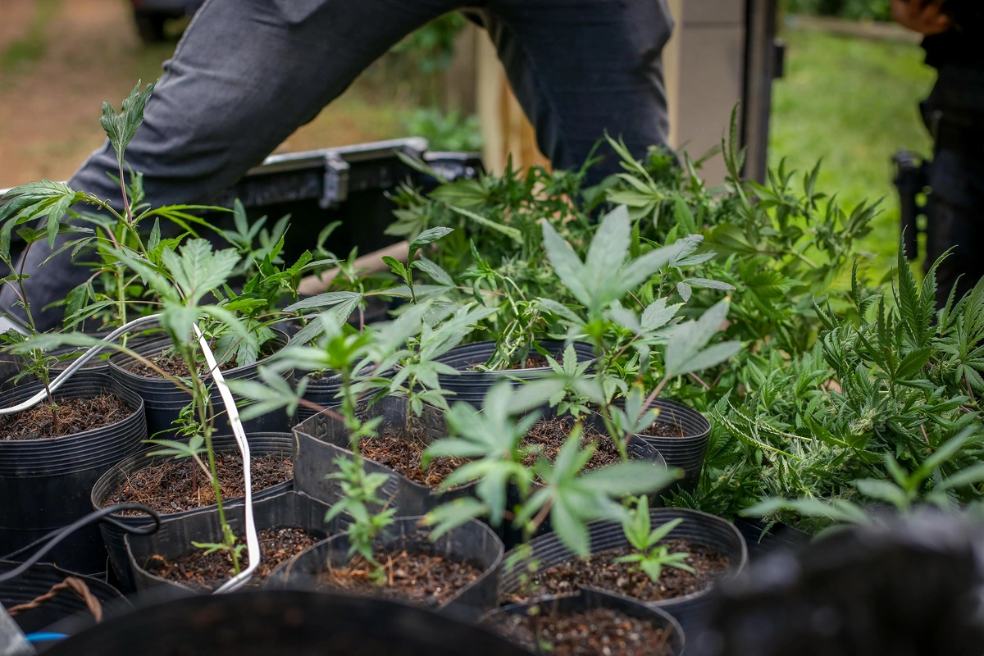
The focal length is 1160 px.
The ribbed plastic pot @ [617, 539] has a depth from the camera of 85.2 centimetres.
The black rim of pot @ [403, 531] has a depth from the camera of 83.8 centimetres.
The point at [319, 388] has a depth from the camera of 107.5 centimetres.
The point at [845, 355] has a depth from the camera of 105.3 centimetres.
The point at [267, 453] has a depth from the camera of 101.9 centimetres.
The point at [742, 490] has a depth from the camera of 101.5 centimetres.
